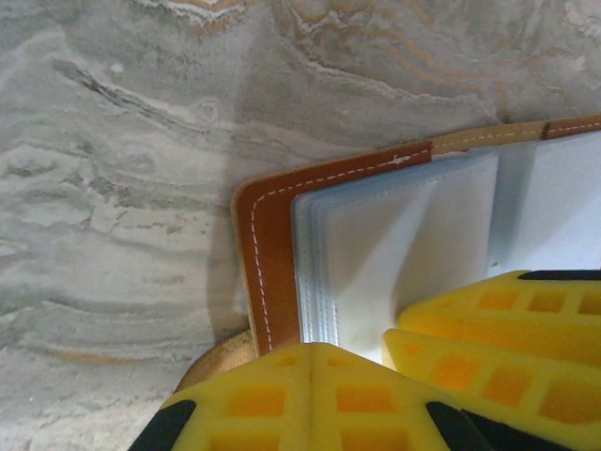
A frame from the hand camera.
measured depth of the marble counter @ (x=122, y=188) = 71 millimetres.
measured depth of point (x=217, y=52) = 69 millimetres.
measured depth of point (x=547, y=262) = 152 millimetres.
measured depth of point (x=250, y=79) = 74 millimetres.
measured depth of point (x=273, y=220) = 86 millimetres.
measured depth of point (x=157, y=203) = 75 millimetres.
